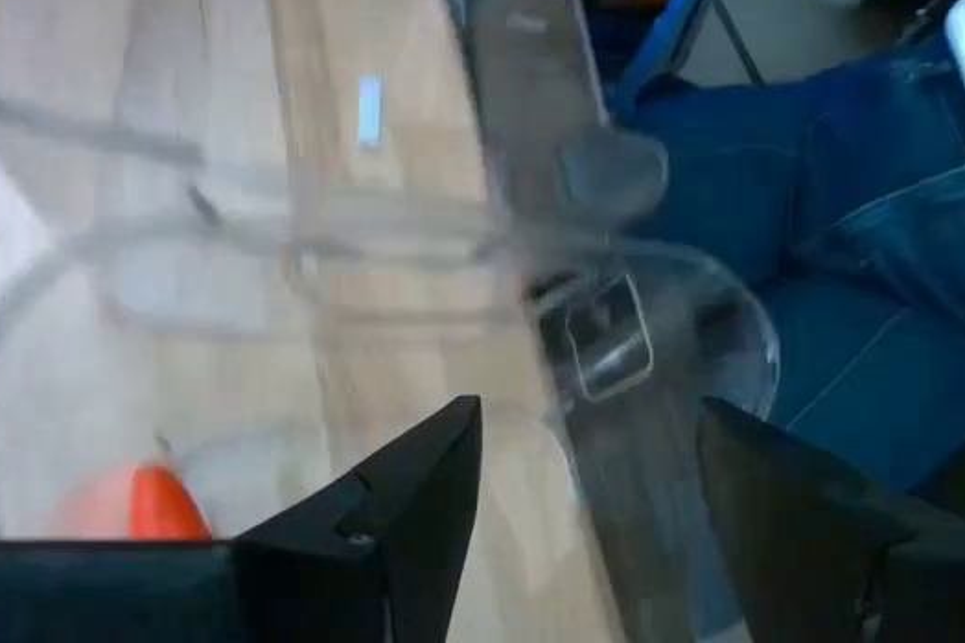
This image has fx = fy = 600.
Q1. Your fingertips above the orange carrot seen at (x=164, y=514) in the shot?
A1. Yes

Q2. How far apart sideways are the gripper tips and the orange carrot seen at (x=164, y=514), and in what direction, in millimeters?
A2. 117 millimeters left

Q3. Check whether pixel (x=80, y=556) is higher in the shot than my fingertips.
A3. No

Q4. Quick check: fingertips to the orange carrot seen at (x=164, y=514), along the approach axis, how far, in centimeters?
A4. Around 4.1 centimeters

